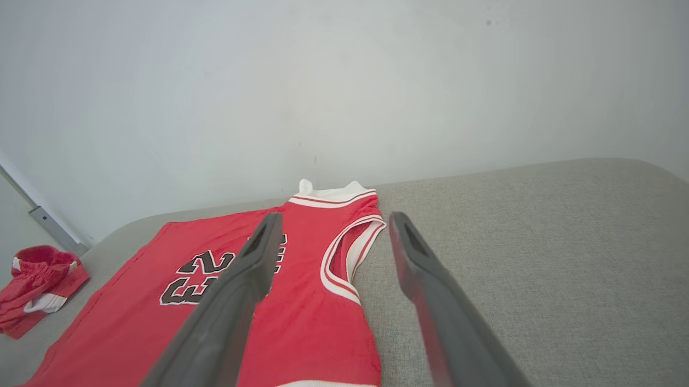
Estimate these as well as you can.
Query: does the spot at pixel x=453, y=262 exceed 0.1m in distance from the camera
Return JSON.
Result: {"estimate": true}
Query: Camera distance of the spot at pixel x=407, y=176, in m? Return JSON.
Result: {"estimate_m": 0.621}
Query: Depth-wise, the spot at pixel x=197, y=212 or the spot at pixel x=166, y=301: which comes first? Return JSON.
Result: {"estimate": "spot at pixel x=166, y=301"}
Query: depth from camera for the spot at pixel x=315, y=368
In m, please. Return JSON.
Result: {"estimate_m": 0.213}
